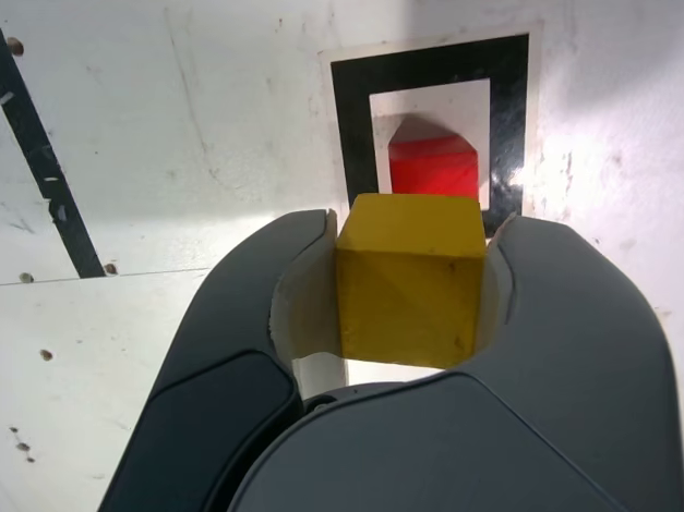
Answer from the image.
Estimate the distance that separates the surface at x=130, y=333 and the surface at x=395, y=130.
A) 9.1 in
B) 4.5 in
A) 9.1 in

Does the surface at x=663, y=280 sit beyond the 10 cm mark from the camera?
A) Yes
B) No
A) Yes

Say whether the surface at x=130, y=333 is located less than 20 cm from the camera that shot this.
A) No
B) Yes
A) No

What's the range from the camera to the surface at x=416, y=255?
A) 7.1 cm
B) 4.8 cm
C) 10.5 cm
C) 10.5 cm

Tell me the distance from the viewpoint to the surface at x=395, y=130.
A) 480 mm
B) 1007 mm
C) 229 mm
C) 229 mm

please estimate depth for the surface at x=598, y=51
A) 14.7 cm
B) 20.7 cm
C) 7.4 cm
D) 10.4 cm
B) 20.7 cm

